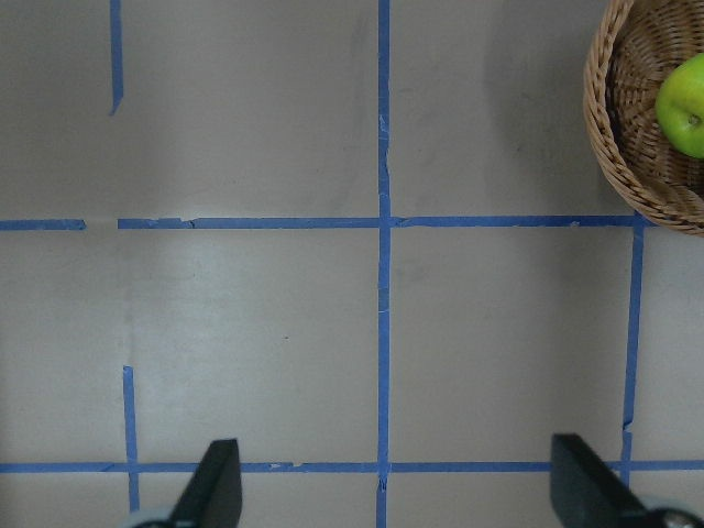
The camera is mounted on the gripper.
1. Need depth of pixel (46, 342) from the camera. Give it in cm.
48.4cm.
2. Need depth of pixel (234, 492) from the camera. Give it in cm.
13.9cm.
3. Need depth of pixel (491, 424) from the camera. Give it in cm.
49.5cm.
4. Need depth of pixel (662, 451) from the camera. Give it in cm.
49.9cm.
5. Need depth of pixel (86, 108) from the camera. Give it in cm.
46.3cm.
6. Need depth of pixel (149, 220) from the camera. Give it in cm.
47.4cm.
